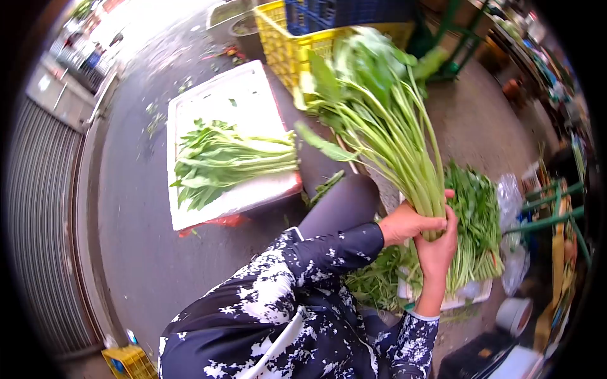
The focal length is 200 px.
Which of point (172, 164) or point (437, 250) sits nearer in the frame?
point (437, 250)

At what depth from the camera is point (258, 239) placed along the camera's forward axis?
2.975ft

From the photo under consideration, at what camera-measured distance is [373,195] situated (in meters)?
0.41

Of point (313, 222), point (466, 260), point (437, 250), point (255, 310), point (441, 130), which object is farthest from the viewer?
point (441, 130)

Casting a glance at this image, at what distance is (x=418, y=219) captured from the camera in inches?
10.56

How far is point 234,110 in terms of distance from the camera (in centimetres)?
64.1

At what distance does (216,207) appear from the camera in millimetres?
553

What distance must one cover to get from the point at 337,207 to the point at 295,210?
553mm

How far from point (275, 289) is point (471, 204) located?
0.73m

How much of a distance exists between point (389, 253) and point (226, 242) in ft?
2.44

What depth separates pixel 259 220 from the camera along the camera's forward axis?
35.46 inches

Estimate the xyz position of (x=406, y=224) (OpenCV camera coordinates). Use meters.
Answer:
(0.162, 0.042, 0.279)

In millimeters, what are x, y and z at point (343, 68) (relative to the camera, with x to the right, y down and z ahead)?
(55, -184, 228)

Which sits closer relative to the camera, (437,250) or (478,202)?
(437,250)

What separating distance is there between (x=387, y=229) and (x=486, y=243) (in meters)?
0.56

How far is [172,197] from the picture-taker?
55.4 cm

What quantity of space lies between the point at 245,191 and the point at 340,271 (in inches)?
14.81

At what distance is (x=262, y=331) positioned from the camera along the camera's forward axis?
0.14m

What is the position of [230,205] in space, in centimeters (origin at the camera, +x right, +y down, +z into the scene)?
(-22.1, 2.2, 54.8)

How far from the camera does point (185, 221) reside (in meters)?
0.54

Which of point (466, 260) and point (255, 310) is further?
point (466, 260)

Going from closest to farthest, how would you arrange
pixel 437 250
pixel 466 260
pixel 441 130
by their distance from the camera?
pixel 437 250 < pixel 466 260 < pixel 441 130

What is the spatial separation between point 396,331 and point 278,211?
0.71 m
